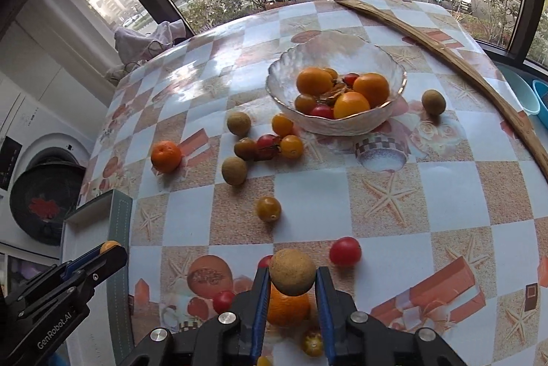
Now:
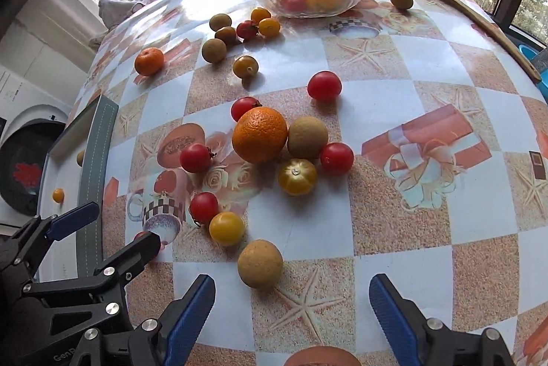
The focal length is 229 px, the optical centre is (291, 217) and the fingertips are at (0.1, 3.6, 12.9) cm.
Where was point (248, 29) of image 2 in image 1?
[270, 148]
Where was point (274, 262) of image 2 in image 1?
out of view
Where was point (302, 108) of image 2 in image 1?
[322, 268]
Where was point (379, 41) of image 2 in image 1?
[406, 175]
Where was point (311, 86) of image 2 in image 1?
[332, 253]
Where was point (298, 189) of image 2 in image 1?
[314, 355]
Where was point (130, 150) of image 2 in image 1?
[157, 260]
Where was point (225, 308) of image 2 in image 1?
out of view
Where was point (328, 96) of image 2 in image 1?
[347, 265]
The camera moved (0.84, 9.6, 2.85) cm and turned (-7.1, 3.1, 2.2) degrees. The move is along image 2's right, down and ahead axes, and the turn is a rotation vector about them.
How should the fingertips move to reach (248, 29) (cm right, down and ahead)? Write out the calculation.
Same point in image 1: (270, 148)
Lens distortion: too large to triangulate
Depth ≈ 16.3 cm
Right of the camera ≈ -4.1 cm
Down from the camera ≈ -18.2 cm
Offset = (right, down, depth) - fingertips = (-4.1, -18.2, 16.3) - (0.1, 3.6, 12.9) = (-4.2, -21.8, 3.4) cm
Would the fingertips close on that exact spot? no
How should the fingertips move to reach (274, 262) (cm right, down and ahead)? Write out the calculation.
Same point in image 1: out of view, so can't triangulate
Depth ≈ 12.2 cm
Right of the camera = (x - centre x) × depth / focal length = (274 - 291) × 12.2 / 229 = -0.9 cm
Down from the camera = (y - centre y) × depth / focal length = (262 - 217) × 12.2 / 229 = 2.4 cm
Offset = (right, down, depth) - fingertips = (-0.9, 2.4, 12.2) - (0.1, 3.6, 12.9) = (-1.0, -1.2, -0.7) cm
Would the fingertips close on that exact spot? maybe
